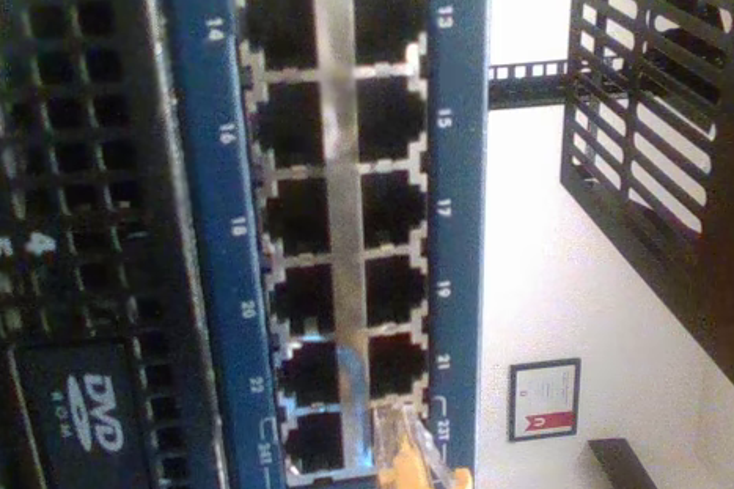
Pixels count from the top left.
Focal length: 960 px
**Should the operator aim the camera further left or right to push the framed notice out of the frame sooner? Format: JSON**
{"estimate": "left"}

**Would the framed notice survive a crop that discards the right half of the image? Format: JSON**
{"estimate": "no"}

